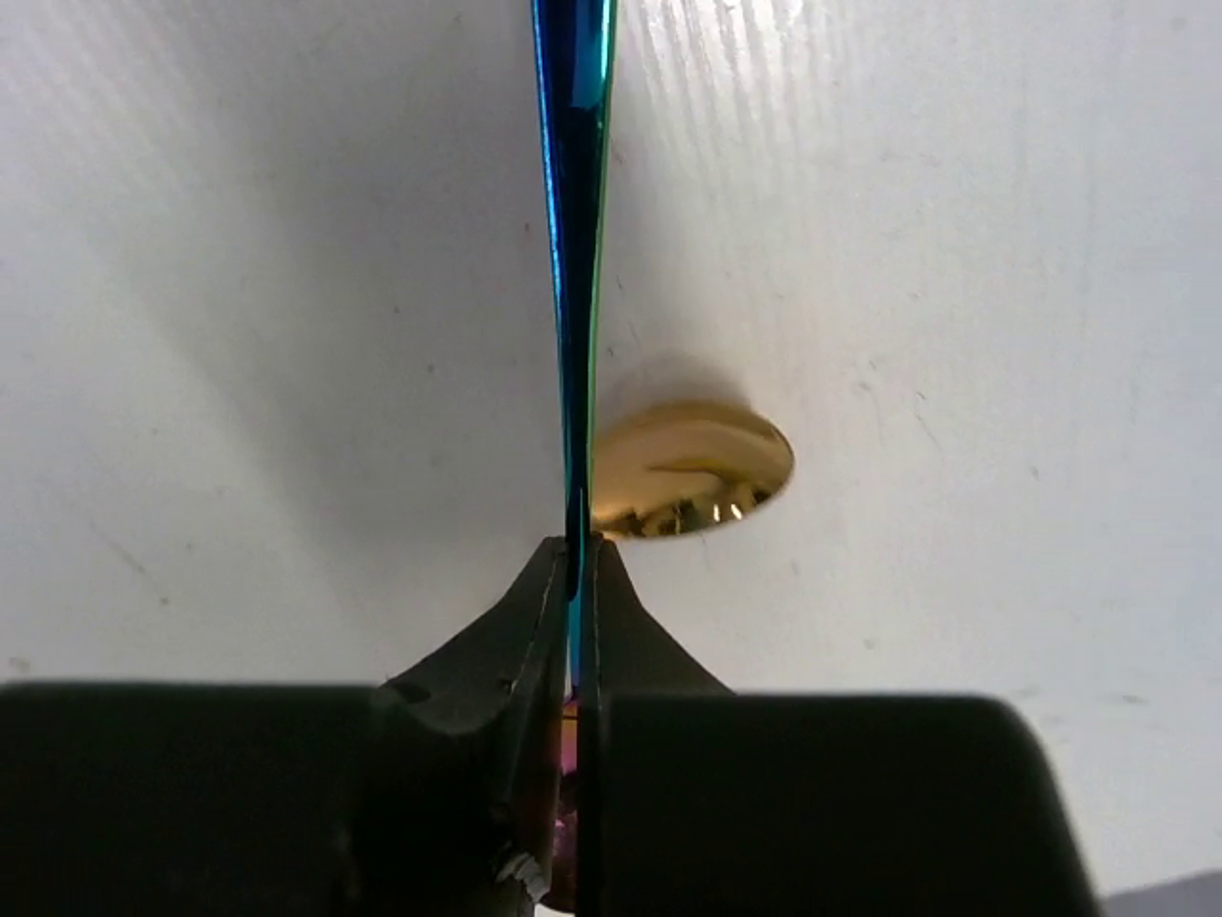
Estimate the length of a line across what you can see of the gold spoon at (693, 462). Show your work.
Actual span ~ 3.0 cm
Endpoints: (693, 402), (693, 532)
Apparent span = 532 - 402 = 130 px
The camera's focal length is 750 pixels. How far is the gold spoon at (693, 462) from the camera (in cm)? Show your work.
Distance = focal length * actual span / apparent span = 750 * 3.0 / 130 = 17.3 cm
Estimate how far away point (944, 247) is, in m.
0.15
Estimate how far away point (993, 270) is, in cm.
15.3
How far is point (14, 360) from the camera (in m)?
0.15
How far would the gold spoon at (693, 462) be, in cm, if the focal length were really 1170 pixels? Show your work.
Distance = focal length * actual span / apparent span = 1170 * 3.0 / 130 = 27.0 cm
